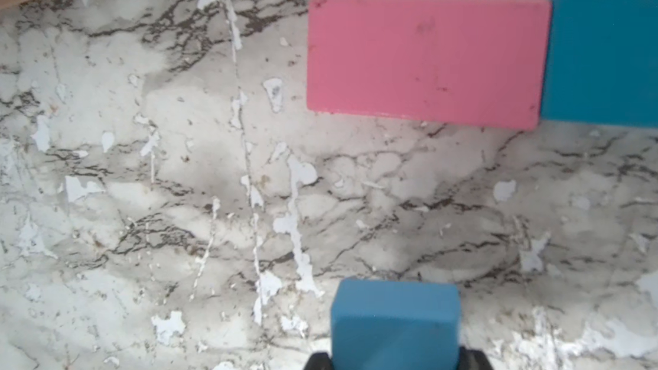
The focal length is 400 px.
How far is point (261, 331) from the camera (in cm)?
14.1
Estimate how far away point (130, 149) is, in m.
0.143
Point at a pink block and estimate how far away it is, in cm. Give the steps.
Position in the image: (424, 59)
Edge pixels: (307, 57), (544, 64)
Apparent span = sqrt((544 - 307)^2 + (64 - 57)^2) = 237 px
Physical span: about 5.9 cm
Depth = focal length * physical span / apparent span = 400 * 5.9 / 237 = 10.0 cm
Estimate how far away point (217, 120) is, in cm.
13.3
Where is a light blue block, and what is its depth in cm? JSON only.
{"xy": [394, 321], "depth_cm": 8.8}
